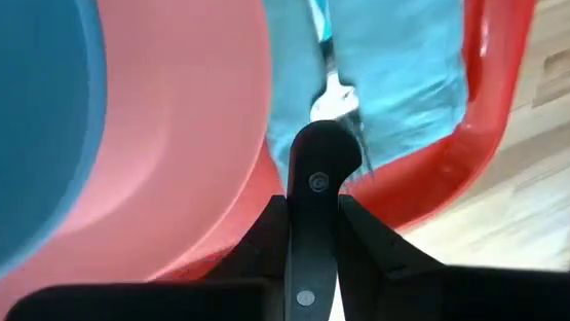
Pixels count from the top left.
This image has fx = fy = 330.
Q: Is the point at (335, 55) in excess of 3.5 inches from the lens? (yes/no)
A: Yes
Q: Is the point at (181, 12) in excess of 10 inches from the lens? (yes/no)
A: No
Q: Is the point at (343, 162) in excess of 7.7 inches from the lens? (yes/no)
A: No
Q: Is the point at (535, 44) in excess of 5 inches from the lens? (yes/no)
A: Yes
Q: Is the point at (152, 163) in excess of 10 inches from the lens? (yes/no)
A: No
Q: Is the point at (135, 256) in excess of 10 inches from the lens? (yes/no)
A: No
